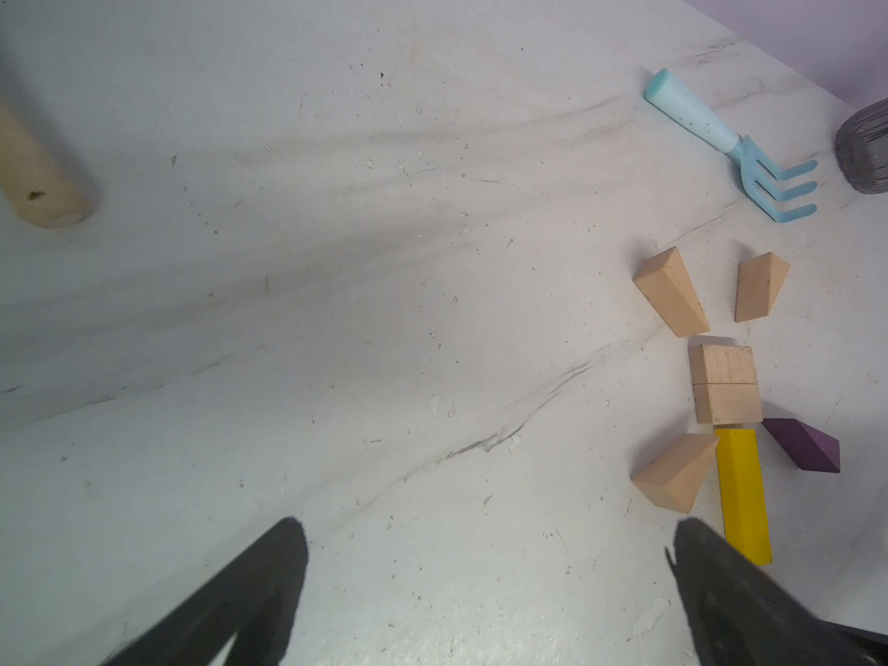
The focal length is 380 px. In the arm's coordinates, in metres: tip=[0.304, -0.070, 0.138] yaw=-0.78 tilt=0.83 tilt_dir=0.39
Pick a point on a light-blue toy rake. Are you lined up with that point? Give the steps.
Light-blue toy rake: pixel (736, 146)
Where the gripper would land if lowered vertically: (405, 487)
Offset right in the picture ≈ 0.300 m
Offset up in the picture ≈ 0.284 m
Picture right, in the arm's axes = (cos(yaw), sin(yaw)) = (cos(-0.78), sin(-0.78)) = (0.711, -0.703)
Picture up, in the arm's axes = (-sin(yaw), cos(yaw)) = (0.703, 0.711)
Move = offset right × picture right + offset up × picture up = 0.300 × (0.711, -0.703) + 0.284 × (0.703, 0.711) = (0.413, -0.009) m
Goal = tip + move = (0.304, -0.070) + (0.413, -0.009) = (0.717, -0.079) m
Length of the move = √(0.413² + (-0.009)²) = 0.413 m
Lined up (within 0.02 m)? 0.413 ≥ 0.02, so no
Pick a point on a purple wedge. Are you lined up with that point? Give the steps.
Purple wedge: pixel (804, 444)
Where the gripper would land if lowered vertically: (405, 487)
Offset right in the picture ≈ 0.327 m
Offset up in the picture ≈ 0.019 m
Picture right, in the arm's axes = (cos(yaw), sin(yaw)) = (cos(-0.78), sin(-0.78)) = (0.711, -0.703)
Picture up, in the arm's axes = (-sin(yaw), cos(yaw)) = (0.703, 0.711)
Move = offset right × picture right + offset up × picture up = 0.327 × (0.711, -0.703) + 0.019 × (0.703, 0.711) = (0.246, -0.216) m
Goal = tip + move = (0.304, -0.070) + (0.246, -0.216) = (0.550, -0.286) m
Length of the move = √(0.246² + (-0.216)²) = 0.327 m
Lined up (within 0.02 m)? 0.327 ≥ 0.02, so no
